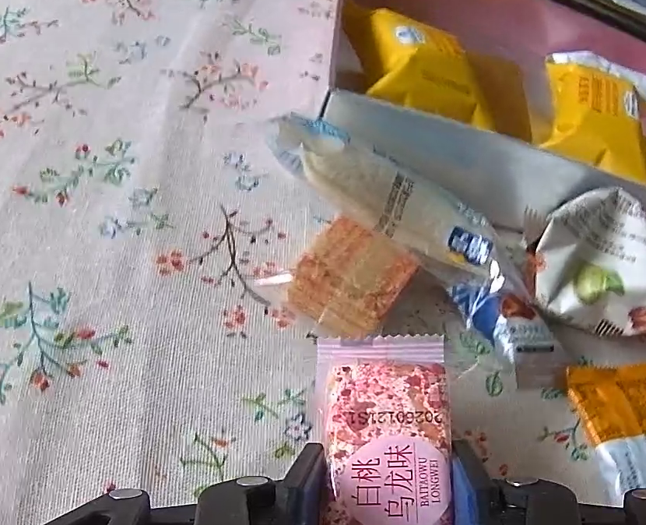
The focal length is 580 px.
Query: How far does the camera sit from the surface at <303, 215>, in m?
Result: About 0.237m.
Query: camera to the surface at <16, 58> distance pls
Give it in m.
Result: About 0.267m.
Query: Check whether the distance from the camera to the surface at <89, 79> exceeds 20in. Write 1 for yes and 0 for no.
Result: 0
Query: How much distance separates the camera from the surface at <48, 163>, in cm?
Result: About 22.6cm.
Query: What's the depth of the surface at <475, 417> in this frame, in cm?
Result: About 19.4cm.
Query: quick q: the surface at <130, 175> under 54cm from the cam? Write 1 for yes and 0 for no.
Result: 1
